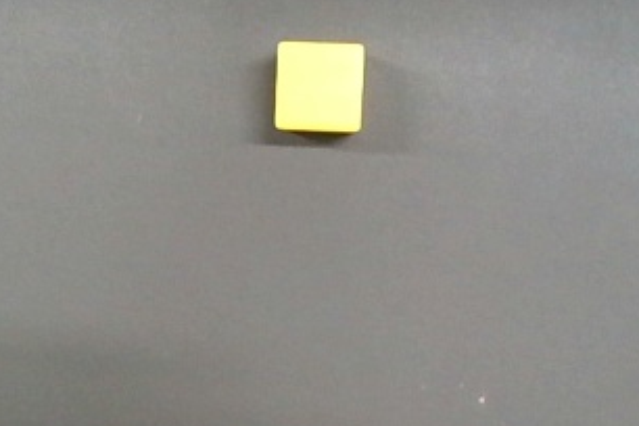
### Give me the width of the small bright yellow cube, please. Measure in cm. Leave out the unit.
5.2

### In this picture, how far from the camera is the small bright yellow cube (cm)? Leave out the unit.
47.1

